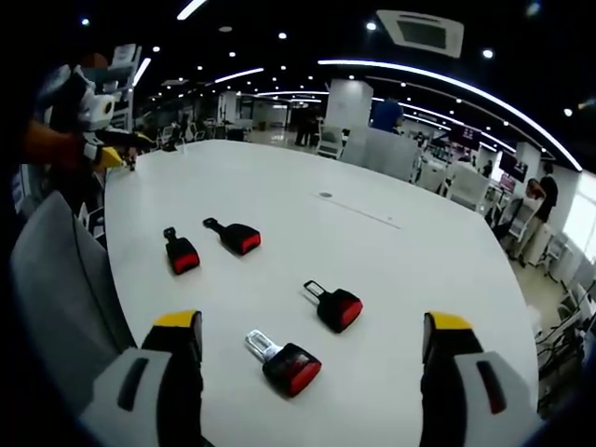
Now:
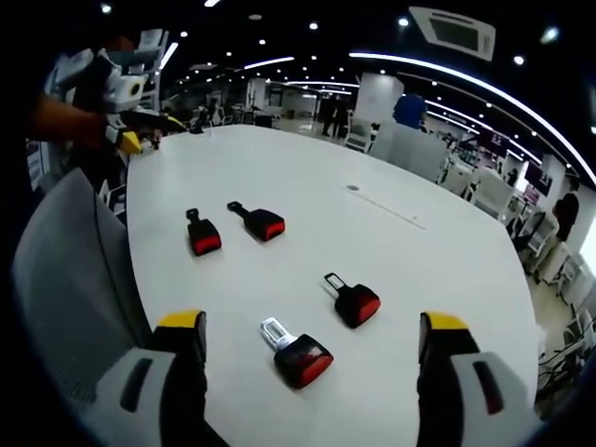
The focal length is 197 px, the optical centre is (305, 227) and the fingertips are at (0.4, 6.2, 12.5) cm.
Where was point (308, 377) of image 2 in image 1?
[299, 385]
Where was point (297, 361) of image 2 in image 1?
[284, 370]
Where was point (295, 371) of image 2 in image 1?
[284, 380]
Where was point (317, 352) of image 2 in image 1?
[304, 360]
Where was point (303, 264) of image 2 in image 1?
[281, 274]
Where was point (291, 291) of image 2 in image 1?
[273, 302]
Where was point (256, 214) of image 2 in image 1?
[232, 229]
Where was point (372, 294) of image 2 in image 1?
[352, 298]
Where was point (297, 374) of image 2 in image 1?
[287, 383]
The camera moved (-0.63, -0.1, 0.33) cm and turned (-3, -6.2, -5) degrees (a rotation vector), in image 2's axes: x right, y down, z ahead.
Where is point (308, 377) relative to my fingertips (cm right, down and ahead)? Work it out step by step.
Match in image 1: (299, 385)
Lens distortion: too large to triangulate
Depth ≈ 15.1 cm
Right of the camera ≈ 0.4 cm
Down from the camera ≈ 14.6 cm
From the fingertips = (right, down, depth) - fingertips = (0.4, 14.6, 15.1) - (0.4, 6.2, 12.5) = (0.0, 8.4, 2.6) cm
Between the fingers? no
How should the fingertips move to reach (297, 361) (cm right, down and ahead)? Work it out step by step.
Match in image 1: (284, 370)
Lens distortion: too large to triangulate
Depth ≈ 16.0 cm
Right of the camera ≈ -0.8 cm
Down from the camera ≈ 13.0 cm
From the fingertips = (right, down, depth) - fingertips = (-0.8, 13.0, 16.0) - (0.4, 6.2, 12.5) = (-1.2, 6.8, 3.5) cm
Between the fingers? no
